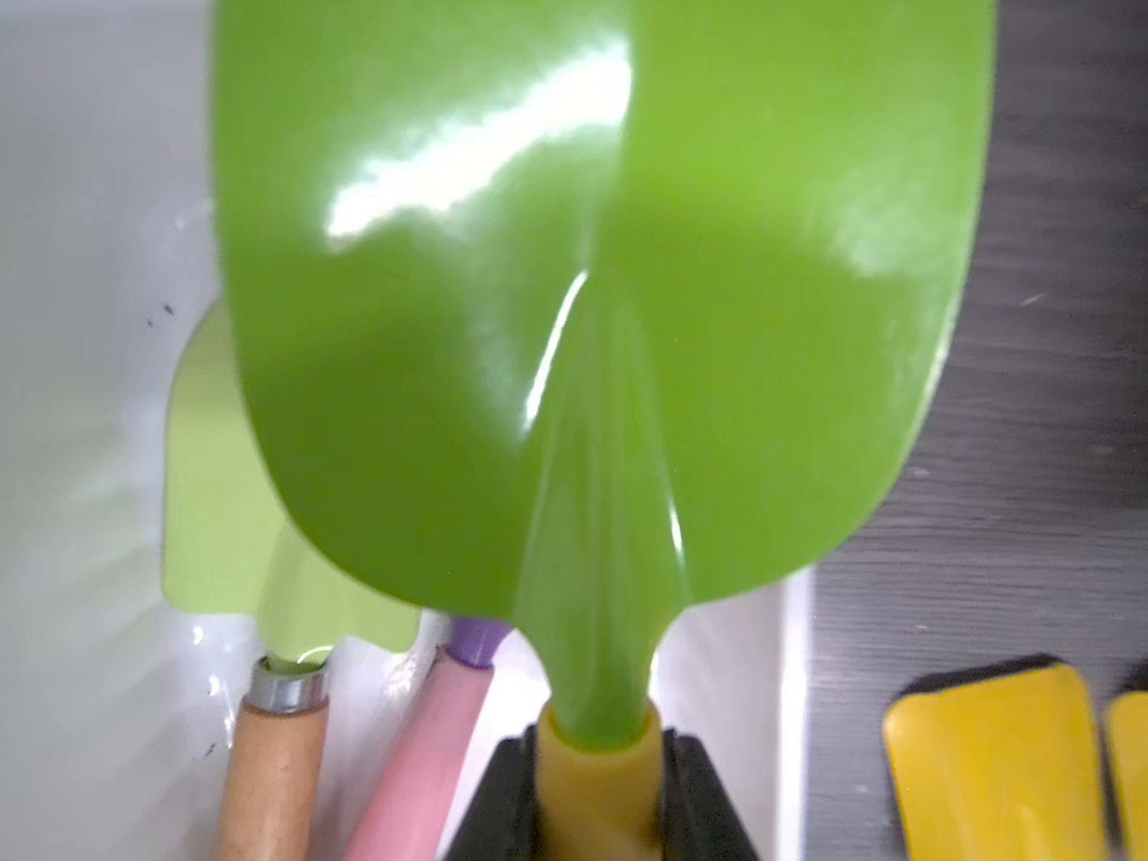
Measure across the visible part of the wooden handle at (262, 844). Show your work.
Real size: about 2.2 cm
Endpoints: (217, 837), (306, 852)
Size in pixels = sqrt((306 - 217)^2 + (852 - 837)^2) = 90 px
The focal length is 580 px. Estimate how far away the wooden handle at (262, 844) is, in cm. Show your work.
Depth = focal length * real size / size in pixels = 580 * 2.2 / 90 = 14.2 cm
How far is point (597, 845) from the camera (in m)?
0.072
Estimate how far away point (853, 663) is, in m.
0.186
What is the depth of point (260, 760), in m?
0.146
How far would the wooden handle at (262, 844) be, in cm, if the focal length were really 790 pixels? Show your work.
Depth = focal length * real size / size in pixels = 790 * 2.2 / 90 = 19.3 cm
